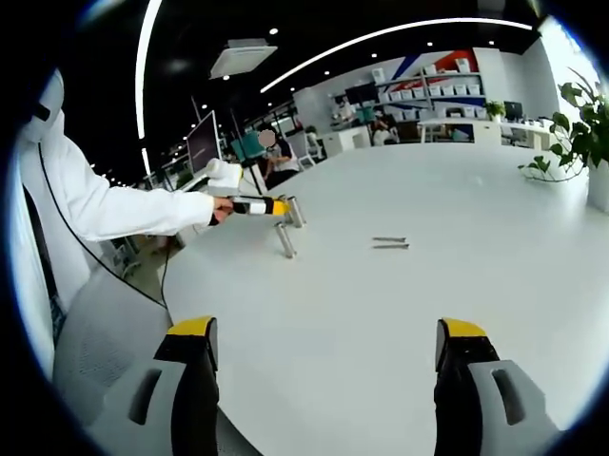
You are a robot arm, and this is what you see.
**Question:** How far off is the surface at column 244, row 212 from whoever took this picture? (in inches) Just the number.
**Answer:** 15.4

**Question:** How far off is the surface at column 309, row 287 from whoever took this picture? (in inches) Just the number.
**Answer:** 10.2

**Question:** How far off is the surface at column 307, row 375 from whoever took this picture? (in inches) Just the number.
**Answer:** 6.0

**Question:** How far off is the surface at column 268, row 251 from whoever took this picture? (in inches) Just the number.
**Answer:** 14.7

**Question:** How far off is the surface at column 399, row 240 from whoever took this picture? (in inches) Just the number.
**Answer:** 11.2

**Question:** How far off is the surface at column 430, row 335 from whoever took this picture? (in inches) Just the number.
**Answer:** 5.8

